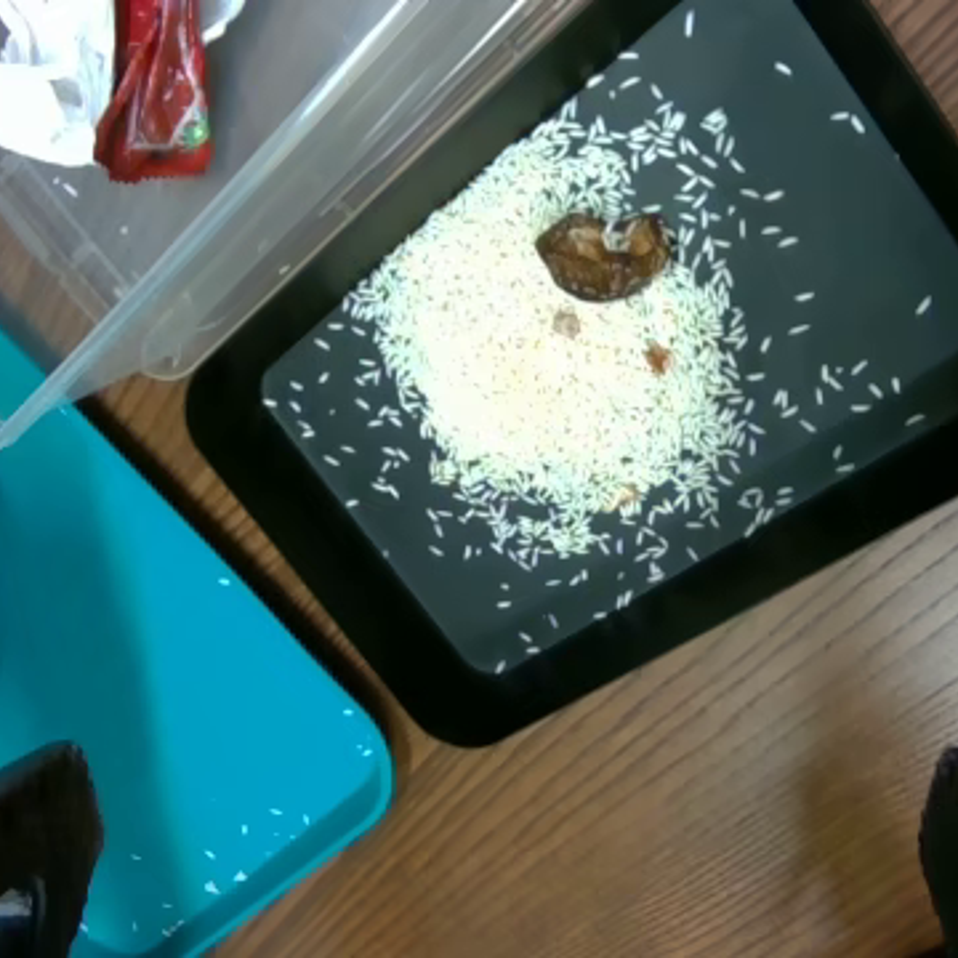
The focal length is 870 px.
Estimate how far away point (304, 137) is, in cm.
22.8
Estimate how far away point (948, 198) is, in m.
0.272
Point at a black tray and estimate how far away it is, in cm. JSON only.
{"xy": [445, 621], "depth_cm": 37.9}
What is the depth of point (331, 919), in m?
0.462
